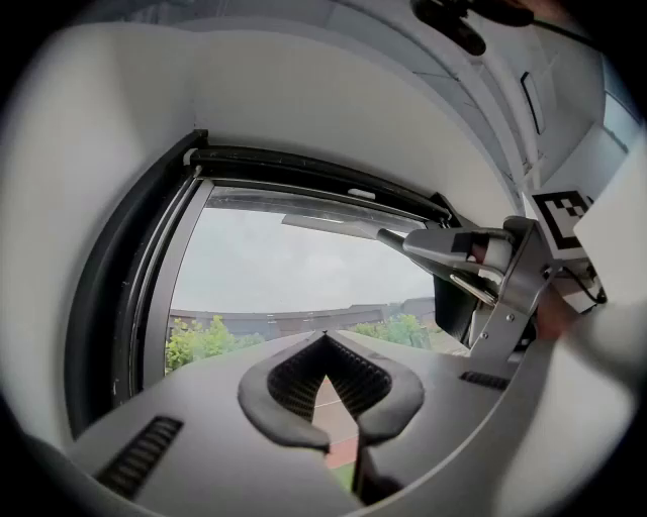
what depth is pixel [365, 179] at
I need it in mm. From the lens, pixel [365, 179] is about 357 mm away.
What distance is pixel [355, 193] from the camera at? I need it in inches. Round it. The estimated depth of pixel [355, 193] from the camera is 14 in.
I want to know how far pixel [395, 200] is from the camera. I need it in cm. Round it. Pixel [395, 200] is at a depth of 40 cm.
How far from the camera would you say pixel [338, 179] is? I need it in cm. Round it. From where the picture was taken, pixel [338, 179] is about 33 cm away.
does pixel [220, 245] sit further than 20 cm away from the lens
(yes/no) yes
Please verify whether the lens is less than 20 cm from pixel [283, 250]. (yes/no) no
